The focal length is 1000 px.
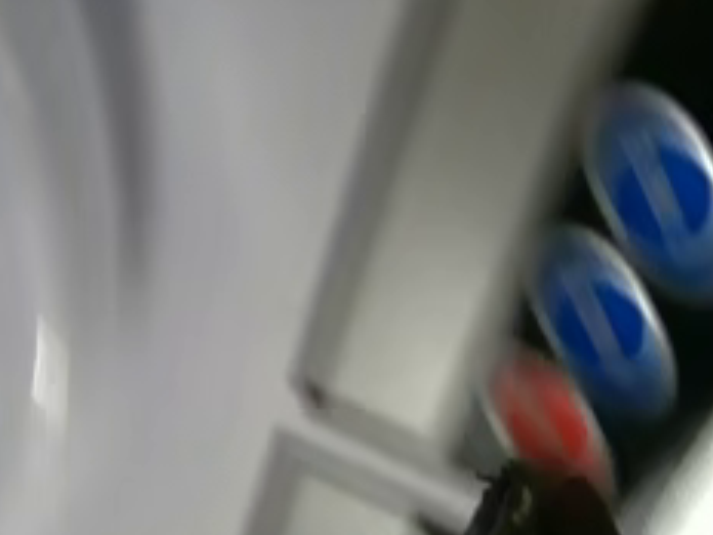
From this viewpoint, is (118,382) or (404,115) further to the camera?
(118,382)

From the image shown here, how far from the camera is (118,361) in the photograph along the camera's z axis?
115mm

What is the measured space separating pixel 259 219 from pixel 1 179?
0.074 ft

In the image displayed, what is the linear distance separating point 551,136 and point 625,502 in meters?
0.04

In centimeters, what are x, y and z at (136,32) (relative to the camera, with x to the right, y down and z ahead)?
(-2.0, -2.2, 9.5)

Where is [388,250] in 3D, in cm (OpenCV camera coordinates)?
(0.3, -0.2, 9.4)

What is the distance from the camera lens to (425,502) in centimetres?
10.8

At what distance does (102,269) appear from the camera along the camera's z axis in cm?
10.6

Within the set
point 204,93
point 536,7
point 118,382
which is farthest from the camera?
point 118,382

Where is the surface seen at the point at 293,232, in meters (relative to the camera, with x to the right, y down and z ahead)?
(-0.006, -0.003, 0.099)

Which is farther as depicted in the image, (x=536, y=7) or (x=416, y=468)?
(x=416, y=468)

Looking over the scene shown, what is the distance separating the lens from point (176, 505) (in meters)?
0.13

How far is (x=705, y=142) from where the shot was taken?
7.5 centimetres

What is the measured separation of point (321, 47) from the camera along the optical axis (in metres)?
0.09

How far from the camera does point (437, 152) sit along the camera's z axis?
0.09 metres

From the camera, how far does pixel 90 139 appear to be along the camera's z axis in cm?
9.8

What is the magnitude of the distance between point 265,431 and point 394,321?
2.4 centimetres

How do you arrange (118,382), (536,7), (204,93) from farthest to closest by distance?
(118,382) → (204,93) → (536,7)

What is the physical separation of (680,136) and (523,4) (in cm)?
1.6

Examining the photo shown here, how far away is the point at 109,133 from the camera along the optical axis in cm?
9.9

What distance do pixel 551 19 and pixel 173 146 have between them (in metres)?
0.04

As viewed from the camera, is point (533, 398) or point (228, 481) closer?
point (533, 398)

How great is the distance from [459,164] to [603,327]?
0.02m
